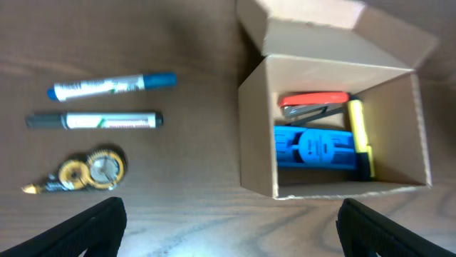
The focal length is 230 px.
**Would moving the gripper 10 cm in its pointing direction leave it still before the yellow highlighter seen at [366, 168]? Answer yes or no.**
yes

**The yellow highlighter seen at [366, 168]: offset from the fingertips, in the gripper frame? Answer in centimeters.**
18 to the right; 11 down; 18 forward

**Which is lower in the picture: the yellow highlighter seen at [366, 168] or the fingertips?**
the fingertips

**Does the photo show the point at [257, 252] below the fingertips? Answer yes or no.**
yes

